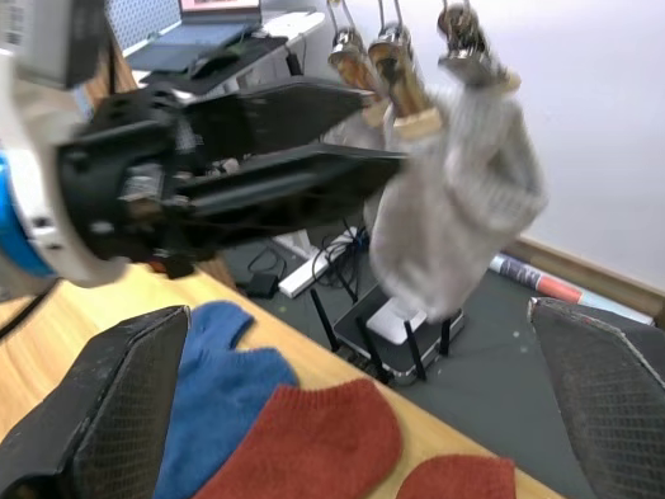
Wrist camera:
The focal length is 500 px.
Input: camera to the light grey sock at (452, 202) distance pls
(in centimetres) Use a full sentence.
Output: The light grey sock at (452, 202) appears at a camera distance of 25 centimetres.
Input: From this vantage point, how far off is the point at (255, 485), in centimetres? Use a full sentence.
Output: The point at (255, 485) has a depth from the camera of 29 centimetres.
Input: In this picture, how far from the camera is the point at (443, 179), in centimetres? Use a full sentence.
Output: The point at (443, 179) is at a depth of 25 centimetres.
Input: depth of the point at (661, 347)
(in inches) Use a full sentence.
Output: Relative to the camera, the point at (661, 347) sits at a depth of 3 inches.
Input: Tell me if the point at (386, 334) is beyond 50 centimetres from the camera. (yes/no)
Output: Yes
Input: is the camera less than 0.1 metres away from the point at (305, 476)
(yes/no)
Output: No
